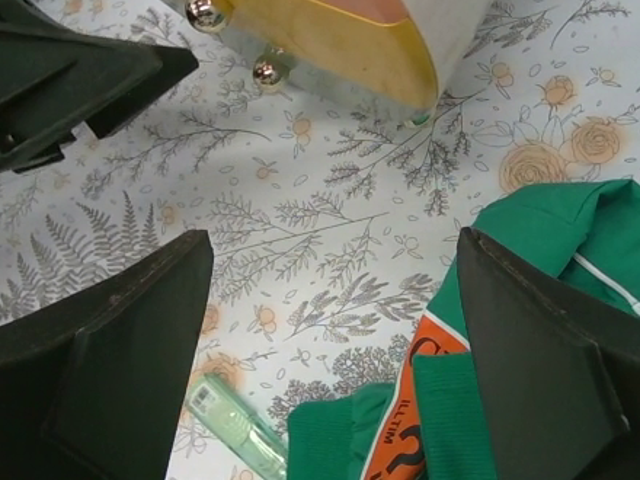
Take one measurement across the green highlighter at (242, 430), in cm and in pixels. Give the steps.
Physical size: about 2.5 cm
Edges: (228, 445), (258, 416)
Size in the image = sqrt((258 - 228)^2 + (445 - 416)^2) = 42 px
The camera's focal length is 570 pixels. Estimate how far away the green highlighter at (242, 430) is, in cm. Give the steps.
Depth = focal length * physical size / size in the image = 570 * 2.5 / 42 = 33.9 cm
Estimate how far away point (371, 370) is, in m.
0.346
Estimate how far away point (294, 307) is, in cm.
36.9
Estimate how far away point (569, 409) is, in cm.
7.7
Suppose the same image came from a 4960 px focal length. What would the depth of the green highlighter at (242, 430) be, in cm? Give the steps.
Depth = focal length * physical size / size in the image = 4960 * 2.5 / 42 = 295.2 cm
